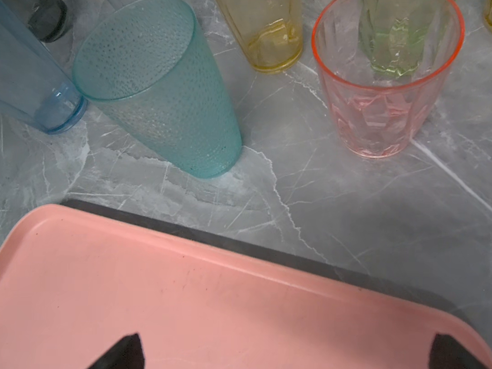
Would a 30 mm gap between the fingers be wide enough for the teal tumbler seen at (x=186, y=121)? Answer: nope
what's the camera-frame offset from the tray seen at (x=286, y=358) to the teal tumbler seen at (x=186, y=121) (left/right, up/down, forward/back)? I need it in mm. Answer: 62 mm to the left, then 142 mm up, then 3 mm back
